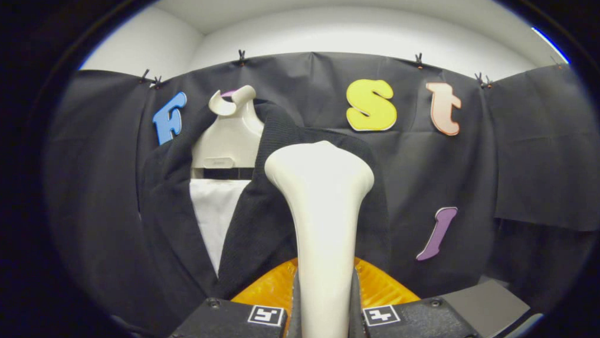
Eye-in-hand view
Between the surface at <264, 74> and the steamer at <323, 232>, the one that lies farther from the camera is the surface at <264, 74>.
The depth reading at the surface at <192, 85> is 75.1 cm.
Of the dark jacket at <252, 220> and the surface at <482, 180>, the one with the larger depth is the surface at <482, 180>.
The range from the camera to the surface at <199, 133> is 25.2 cm.
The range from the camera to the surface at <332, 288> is 8.8 cm.
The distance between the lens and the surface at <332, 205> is 11.7 cm.
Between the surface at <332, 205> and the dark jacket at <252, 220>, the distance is 10.4 cm.
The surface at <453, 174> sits 59.2 cm from the camera.
